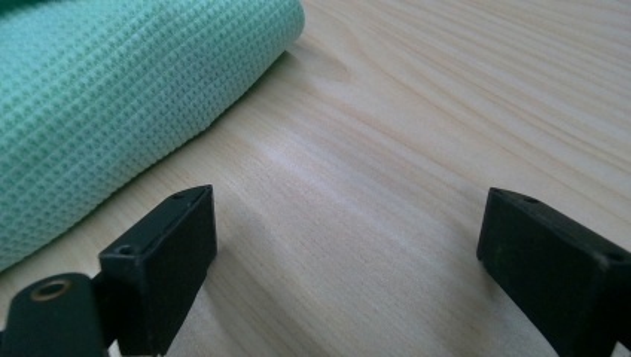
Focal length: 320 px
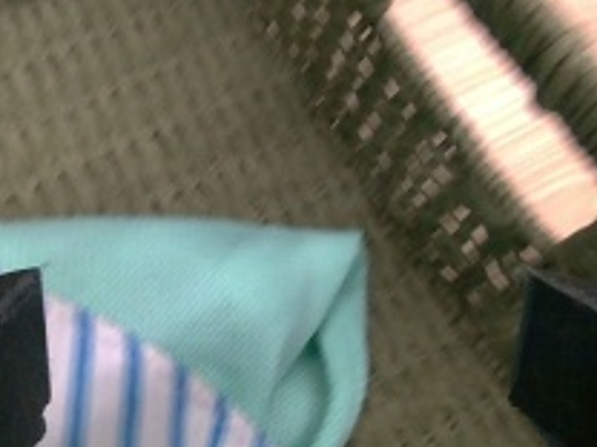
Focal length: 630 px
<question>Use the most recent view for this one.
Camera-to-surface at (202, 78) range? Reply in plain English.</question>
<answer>It's roughly 25.5 cm from the lens.</answer>
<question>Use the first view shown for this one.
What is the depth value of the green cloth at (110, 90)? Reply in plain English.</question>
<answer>9.7 cm.</answer>
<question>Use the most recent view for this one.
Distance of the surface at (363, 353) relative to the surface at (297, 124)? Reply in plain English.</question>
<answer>I'd say 9.7 cm.</answer>
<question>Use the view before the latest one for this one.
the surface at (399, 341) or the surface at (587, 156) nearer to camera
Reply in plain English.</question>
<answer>Closer: the surface at (399, 341)</answer>
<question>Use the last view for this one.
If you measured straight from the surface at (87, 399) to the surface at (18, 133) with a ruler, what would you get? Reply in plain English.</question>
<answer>The distance is about 12.4 cm.</answer>
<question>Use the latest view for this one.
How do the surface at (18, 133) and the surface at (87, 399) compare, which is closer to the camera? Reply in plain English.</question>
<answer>It looks like the surface at (87, 399) is nearer.</answer>
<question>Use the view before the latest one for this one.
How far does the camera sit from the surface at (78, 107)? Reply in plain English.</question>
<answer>I'd estimate 9.4 cm.</answer>
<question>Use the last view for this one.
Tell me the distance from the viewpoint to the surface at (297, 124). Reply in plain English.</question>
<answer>The surface at (297, 124) sits about 25.3 cm away.</answer>
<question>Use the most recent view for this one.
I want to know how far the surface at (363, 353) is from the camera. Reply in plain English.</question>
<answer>The camera is 20.9 cm from the surface at (363, 353).</answer>
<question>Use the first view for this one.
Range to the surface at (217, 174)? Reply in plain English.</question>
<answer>Approximately 11.4 cm.</answer>
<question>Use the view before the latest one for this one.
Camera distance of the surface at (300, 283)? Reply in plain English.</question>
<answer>9.6 cm.</answer>
